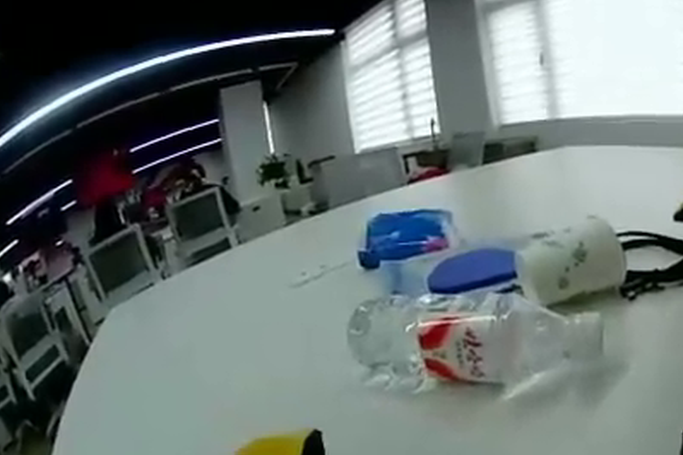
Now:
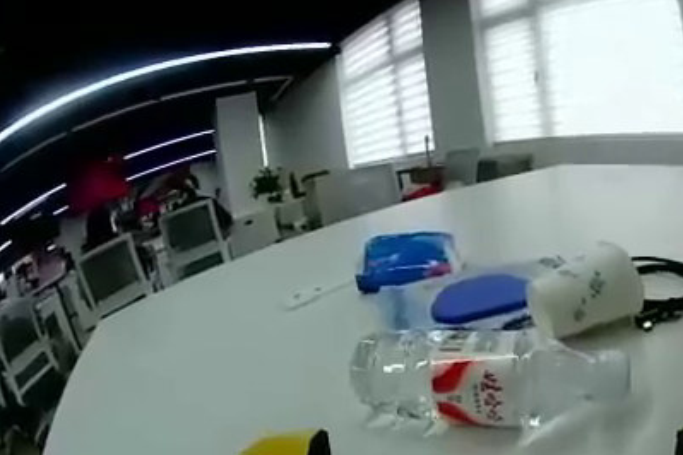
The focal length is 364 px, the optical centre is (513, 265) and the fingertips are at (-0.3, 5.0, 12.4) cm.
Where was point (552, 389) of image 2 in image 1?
[531, 348]
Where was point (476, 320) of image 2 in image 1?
[469, 290]
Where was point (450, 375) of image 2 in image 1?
[435, 333]
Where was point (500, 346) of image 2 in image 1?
[482, 306]
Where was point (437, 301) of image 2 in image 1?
[433, 274]
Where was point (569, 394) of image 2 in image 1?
[547, 353]
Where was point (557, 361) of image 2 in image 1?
[537, 323]
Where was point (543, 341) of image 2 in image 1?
[527, 305]
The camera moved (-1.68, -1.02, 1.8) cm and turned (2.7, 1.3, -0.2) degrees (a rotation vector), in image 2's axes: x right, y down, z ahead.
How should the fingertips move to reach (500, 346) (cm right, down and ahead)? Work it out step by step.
Same point in image 1: (482, 306)
Lens distortion: small
Corrected for the turn = (482, 306) rotated by (-2.7, -1.3, 0.2) degrees = (473, 323)
Parallax in x = 473 − 500 = -27 px
Pixels from centre = 473 − 513 = -40 px
Depth = (focal length × move right − pixels from centre × move ahead) / parallax = (364 × (-1.68) − (-40) × 1.8) / (-27) = (-611.52 − (-72)) / (-27) = -539.52 / (-27) = 20.0 cm
Right of the camera = (x − centre x) × depth / focal length = (500 − 513) × 20.0 / 364 = -0.7 cm
Down from the camera = (y − centre y) × depth / focal length = (346 − 265) × 20.0 / 364 = 4.5 cm
Offset = (right, down, depth) − fingertips = (-0.7, 4.5, 20.0) − (-0.3, 5.0, 12.4) = (-0.4, -0.5, 7.6) cm
Would closing now pinch that exact spot? no
